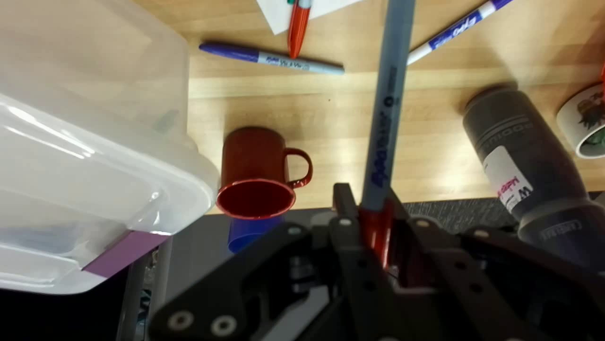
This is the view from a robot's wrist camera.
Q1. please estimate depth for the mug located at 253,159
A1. 39.4 centimeters

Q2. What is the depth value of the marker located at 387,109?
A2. 12.7 centimeters

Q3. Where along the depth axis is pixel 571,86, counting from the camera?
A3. 43.3 centimeters

